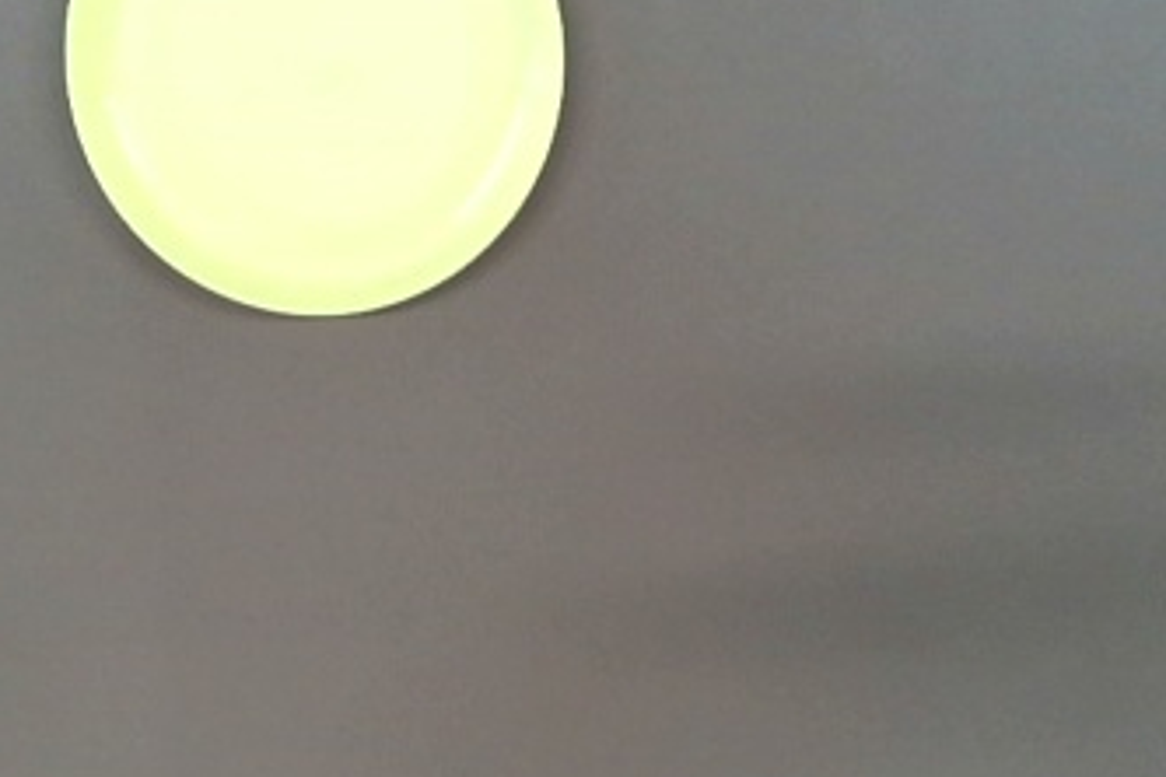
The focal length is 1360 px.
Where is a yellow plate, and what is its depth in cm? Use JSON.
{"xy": [313, 12], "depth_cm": 50.9}
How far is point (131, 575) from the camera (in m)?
0.58
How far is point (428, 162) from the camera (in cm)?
52.6
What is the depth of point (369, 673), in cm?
59.1
